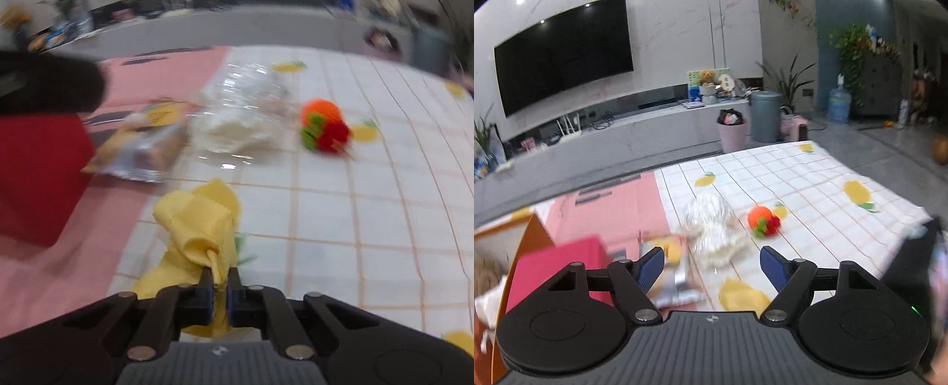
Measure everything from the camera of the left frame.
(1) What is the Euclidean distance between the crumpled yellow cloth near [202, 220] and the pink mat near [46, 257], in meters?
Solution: Roughly 0.137 meters
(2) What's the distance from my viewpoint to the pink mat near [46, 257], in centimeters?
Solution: Roughly 16.6 centimeters
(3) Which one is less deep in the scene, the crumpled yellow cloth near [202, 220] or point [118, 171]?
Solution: The crumpled yellow cloth near [202, 220]
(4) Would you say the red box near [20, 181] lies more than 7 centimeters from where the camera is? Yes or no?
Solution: Yes
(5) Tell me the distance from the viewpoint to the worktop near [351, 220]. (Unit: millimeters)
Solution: Roughly 176 millimeters
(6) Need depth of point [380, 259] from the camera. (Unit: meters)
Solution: Roughly 0.153 meters
